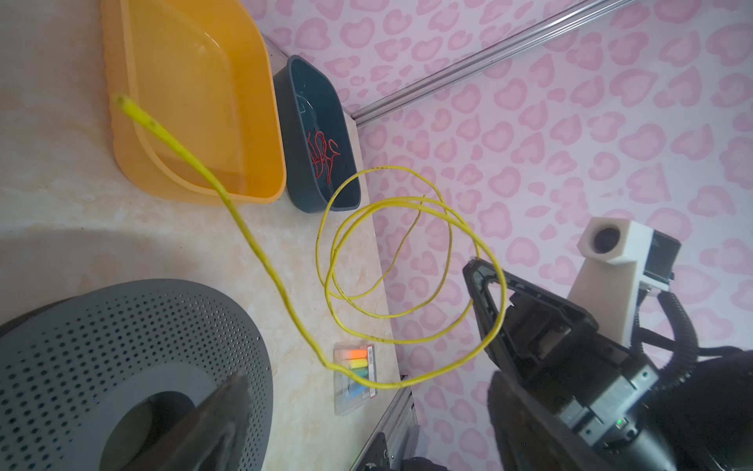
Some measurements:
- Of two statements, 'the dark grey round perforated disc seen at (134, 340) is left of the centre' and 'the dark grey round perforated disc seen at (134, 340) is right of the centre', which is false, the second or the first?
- the second
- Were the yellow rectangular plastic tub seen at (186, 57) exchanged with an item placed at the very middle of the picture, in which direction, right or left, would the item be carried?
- left
